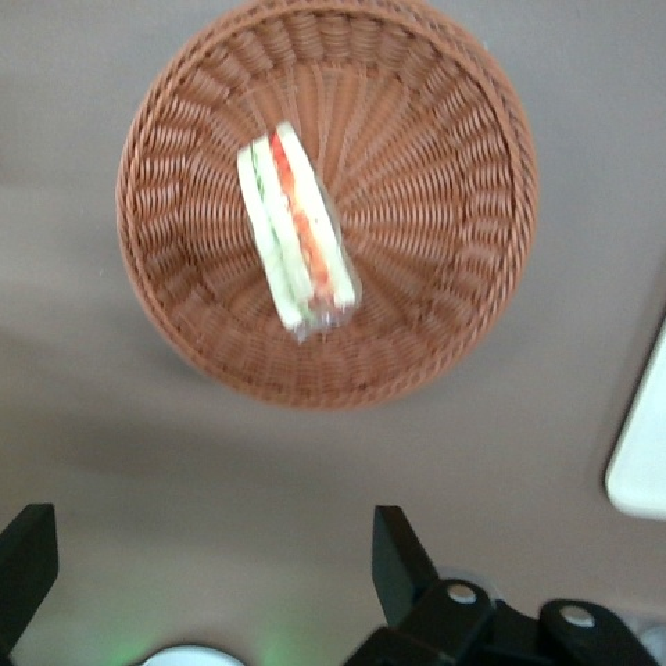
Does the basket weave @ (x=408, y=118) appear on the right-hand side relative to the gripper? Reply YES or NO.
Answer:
YES
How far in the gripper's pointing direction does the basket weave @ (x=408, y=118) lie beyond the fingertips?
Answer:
25.7 cm
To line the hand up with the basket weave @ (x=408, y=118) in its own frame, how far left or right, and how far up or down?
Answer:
right by 12.2 cm, up by 17.3 cm
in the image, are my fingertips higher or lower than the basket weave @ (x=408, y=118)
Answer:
lower
